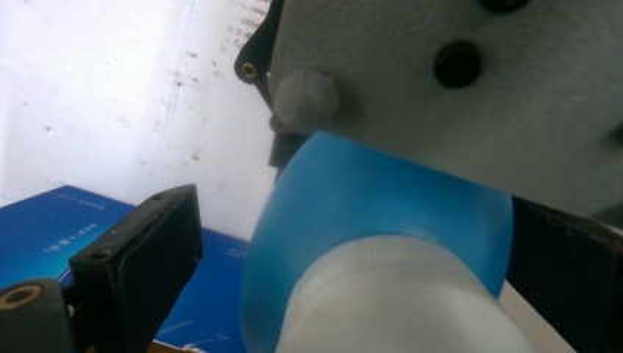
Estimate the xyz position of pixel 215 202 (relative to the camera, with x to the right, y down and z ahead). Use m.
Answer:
(-0.107, 0.028, 0.355)

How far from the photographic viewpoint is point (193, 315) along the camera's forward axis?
0.772ft

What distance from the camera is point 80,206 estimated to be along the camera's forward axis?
0.318 metres

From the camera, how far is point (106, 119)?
33.1 centimetres

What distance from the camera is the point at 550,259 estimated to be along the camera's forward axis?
0.282ft

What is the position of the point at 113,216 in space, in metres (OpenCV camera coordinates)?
(-0.200, 0.040, 0.320)

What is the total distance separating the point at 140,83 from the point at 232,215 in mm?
167

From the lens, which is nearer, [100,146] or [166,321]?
[166,321]

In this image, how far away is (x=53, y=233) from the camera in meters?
0.267

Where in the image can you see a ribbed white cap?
[390, 294]

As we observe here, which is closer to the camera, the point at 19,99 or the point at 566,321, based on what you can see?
the point at 566,321

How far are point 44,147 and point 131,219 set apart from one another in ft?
1.129

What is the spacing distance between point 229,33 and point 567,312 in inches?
12.65

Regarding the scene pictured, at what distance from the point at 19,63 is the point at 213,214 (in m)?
0.242

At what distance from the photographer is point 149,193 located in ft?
1.154

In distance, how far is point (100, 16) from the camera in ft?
1.002

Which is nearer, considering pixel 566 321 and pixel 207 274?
pixel 566 321

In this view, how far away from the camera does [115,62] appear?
316 millimetres
